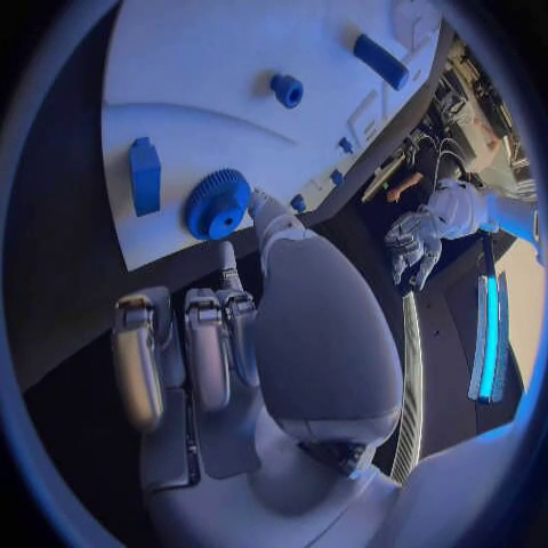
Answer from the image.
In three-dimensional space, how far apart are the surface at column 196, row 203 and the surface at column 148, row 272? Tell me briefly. I get 9.4 cm.
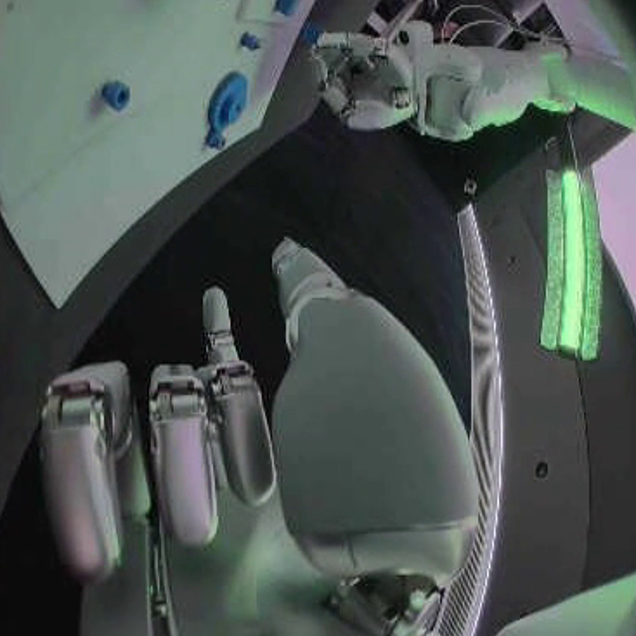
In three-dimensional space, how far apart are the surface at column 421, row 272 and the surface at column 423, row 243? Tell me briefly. I get 26.2 cm.
